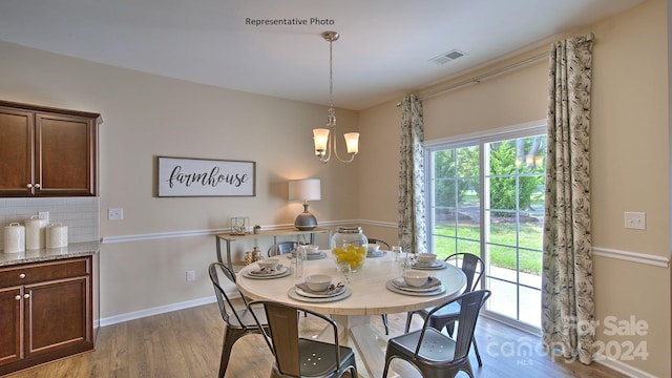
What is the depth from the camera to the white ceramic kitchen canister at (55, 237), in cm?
285.4
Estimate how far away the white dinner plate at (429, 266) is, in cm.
240.6
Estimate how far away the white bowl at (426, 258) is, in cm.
244.5
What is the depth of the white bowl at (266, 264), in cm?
229.7
